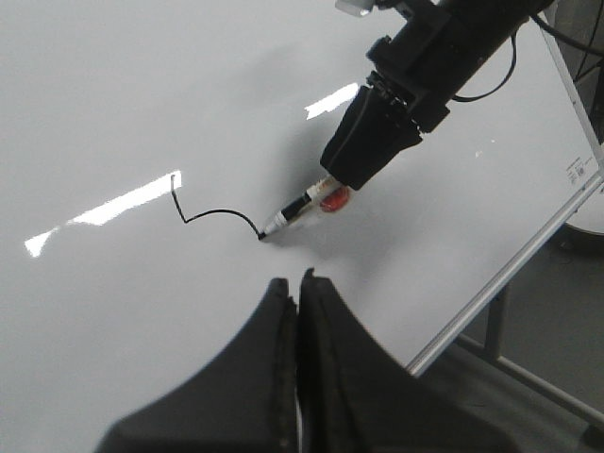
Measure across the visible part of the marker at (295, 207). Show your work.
Physical size ≈ 8.2 cm
Edge pixels: (259, 234), (335, 180)
Apparent size = √((335 - 259)² + (234 - 180)²) = 93 px
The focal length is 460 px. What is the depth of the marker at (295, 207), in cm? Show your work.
Distance = focal length × physical size / apparent size = 460 × 8.2 / 93 = 40.6 cm
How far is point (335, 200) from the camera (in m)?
0.391
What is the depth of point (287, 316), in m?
0.106
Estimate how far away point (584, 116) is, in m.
0.752
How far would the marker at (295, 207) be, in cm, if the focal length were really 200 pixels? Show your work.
Distance = focal length × physical size / apparent size = 200 × 8.2 / 93 = 17.6 cm
